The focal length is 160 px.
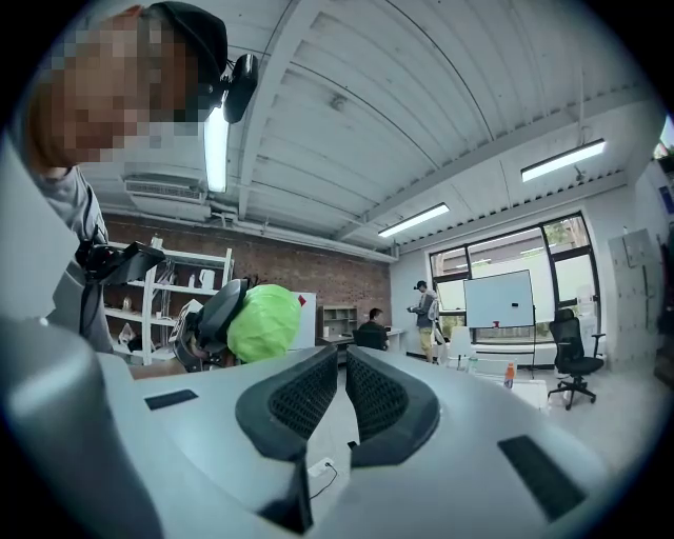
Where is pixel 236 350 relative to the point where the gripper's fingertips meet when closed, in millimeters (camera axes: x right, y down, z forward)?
(-102, 34, 37)

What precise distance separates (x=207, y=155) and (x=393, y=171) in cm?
196.5

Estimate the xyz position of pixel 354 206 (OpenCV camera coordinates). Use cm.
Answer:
(26.8, -103.6, 251.0)

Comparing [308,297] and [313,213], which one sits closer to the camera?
[308,297]

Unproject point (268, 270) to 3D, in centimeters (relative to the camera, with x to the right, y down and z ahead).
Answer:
(-125.5, 0.7, 271.3)

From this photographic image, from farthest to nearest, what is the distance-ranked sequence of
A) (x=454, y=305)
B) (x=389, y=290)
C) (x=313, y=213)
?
(x=389, y=290)
(x=454, y=305)
(x=313, y=213)

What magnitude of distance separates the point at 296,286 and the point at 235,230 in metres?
1.471

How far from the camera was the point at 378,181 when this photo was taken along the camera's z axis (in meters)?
1.917

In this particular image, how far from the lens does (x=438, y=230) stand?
315.6 centimetres

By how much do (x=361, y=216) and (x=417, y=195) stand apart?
110.7cm

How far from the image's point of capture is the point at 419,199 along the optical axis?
2208 mm

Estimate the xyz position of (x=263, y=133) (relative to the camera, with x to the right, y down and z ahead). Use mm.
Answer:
(-734, -1352, 1200)

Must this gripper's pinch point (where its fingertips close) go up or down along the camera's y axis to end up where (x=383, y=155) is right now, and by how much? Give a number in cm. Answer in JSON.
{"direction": "up", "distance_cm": 131.6}

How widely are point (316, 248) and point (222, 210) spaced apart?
190.5 centimetres

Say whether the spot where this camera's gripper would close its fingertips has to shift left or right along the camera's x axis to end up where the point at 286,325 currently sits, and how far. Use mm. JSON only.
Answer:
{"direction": "left", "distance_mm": 47}

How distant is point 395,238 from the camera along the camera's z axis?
3724 millimetres

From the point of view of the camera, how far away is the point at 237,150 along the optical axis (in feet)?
4.417

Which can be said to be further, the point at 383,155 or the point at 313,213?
the point at 313,213

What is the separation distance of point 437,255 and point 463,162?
8.960ft

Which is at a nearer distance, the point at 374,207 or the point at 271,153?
the point at 271,153

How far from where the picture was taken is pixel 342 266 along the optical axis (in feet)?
11.984

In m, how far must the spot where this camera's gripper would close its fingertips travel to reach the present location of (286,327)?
0.071

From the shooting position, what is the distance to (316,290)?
3170 millimetres

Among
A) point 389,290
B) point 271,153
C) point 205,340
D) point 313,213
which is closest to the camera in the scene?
point 205,340

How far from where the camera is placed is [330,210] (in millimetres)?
2526

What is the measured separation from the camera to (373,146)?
1403mm

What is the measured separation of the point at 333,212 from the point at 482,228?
295.6 centimetres
